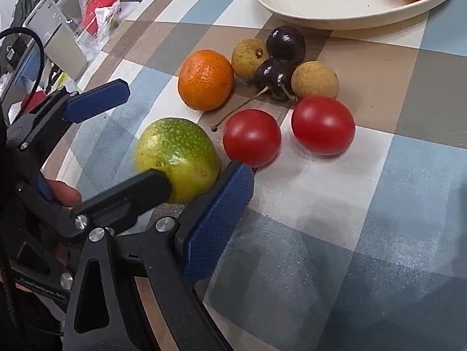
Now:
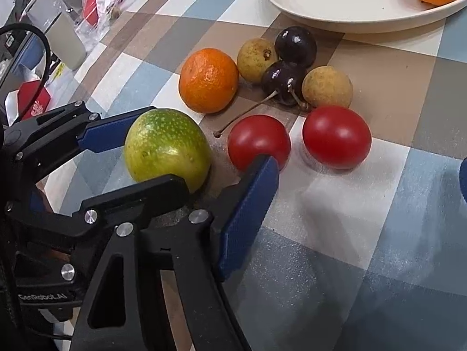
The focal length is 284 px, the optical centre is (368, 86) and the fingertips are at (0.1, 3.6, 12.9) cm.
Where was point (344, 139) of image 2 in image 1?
[330, 127]
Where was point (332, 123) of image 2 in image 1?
[318, 113]
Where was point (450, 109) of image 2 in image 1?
[432, 97]
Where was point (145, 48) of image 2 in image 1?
[146, 54]
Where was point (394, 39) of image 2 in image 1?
[379, 34]
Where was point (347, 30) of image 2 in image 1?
[334, 27]
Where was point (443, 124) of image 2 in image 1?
[426, 112]
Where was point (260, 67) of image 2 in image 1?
[252, 65]
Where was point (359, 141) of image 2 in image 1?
[344, 128]
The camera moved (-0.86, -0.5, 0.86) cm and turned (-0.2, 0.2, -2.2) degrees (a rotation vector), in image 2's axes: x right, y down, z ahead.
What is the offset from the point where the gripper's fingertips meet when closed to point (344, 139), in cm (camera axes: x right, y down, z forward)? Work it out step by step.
Match in image 1: (330, 127)
Lens distortion: too large to triangulate
Depth by eye ≈ 11.3 cm
Right of the camera = (x − centre x) × depth / focal length = (344 − 368) × 11.3 / 284 = -1.0 cm
Down from the camera = (y − centre y) × depth / focal length = (139 − 86) × 11.3 / 284 = 2.1 cm
From the fingertips = (right, down, depth) − fingertips = (-1.0, 2.1, 11.3) − (0.1, 3.6, 12.9) = (-1.1, -1.5, -1.6) cm
Would closing now pinch that exact spot? no
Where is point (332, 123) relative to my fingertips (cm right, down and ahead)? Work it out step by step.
Match in image 1: (318, 113)
Lens distortion: small
With the camera's turn undone = (318, 113) rotated by (0.2, -0.2, 2.2) degrees = (316, 110)
Parallax in x = 316 − 332 = -16 px
Pixels from centre = 316 − 368 = -52 px
Depth = (focal length × move right − pixels from centre × move ahead) / parallax = (284 × (-0.86) − (-52) × 0.86) / (-16) = (-244.24 − (-44.72)) / (-16) = -199.52 / (-16) = 12.5 cm
Right of the camera = (x − centre x) × depth / focal length = (332 − 368) × 12.5 / 284 = -1.6 cm
Down from the camera = (y − centre y) × depth / focal length = (123 − 86) × 12.5 / 284 = 1.6 cm
From the fingertips = (right, down, depth) − fingertips = (-1.6, 1.6, 12.5) − (0.1, 3.6, 12.9) = (-1.7, -2.0, -0.4) cm
Would closing now pinch that exact spot? no
